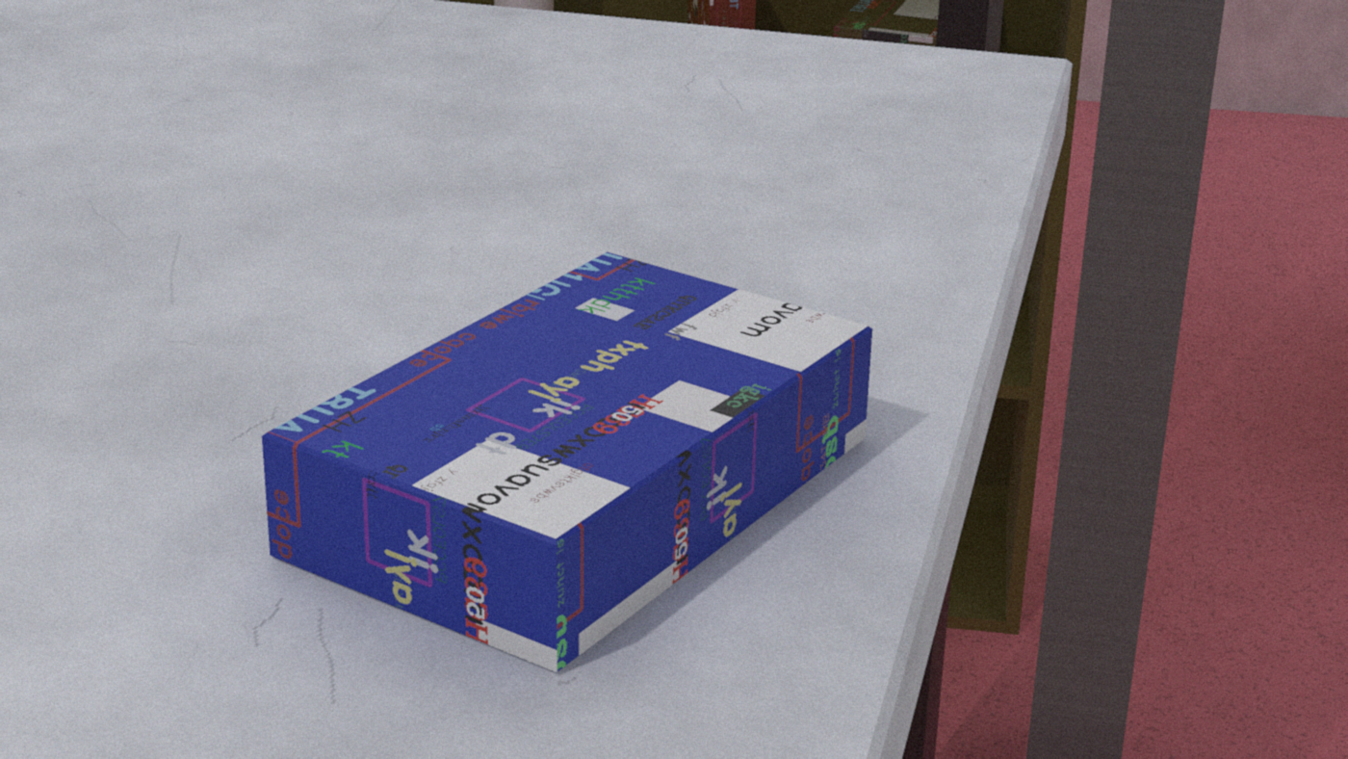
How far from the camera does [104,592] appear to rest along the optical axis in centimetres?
41.8

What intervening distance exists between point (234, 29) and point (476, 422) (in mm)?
370

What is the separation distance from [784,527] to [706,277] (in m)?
0.131

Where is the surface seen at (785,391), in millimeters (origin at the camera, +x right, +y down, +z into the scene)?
(23, 2, 442)

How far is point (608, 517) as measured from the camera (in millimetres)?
396

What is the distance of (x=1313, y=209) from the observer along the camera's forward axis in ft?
10.105

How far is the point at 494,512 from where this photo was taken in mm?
392

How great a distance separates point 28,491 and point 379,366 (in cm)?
9.2

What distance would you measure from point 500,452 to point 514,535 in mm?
29

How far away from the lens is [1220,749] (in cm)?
189.2

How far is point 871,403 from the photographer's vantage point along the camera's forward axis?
49.9 cm

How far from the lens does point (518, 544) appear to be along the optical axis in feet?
1.275

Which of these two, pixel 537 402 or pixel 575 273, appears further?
pixel 575 273

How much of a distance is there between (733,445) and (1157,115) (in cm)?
89.8

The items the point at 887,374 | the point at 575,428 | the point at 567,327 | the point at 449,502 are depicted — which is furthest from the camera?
the point at 887,374

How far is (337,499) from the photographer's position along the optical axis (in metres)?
0.412

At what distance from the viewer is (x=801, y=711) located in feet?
1.269

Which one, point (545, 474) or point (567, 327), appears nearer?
point (545, 474)

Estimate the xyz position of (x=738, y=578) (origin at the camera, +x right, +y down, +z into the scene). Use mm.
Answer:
(13, 39, 428)

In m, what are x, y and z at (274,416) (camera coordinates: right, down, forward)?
(-0.090, 0.008, 0.486)

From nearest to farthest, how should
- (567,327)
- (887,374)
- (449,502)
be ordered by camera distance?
(449,502)
(567,327)
(887,374)

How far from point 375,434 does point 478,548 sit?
0.124 feet
